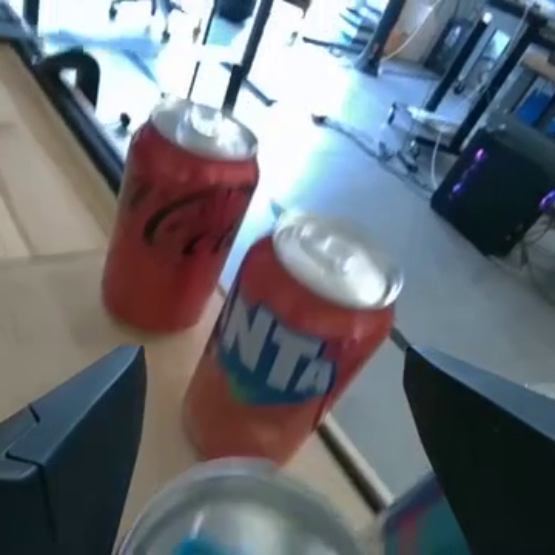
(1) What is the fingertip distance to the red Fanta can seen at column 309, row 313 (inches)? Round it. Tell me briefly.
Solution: 3 inches, roughly.
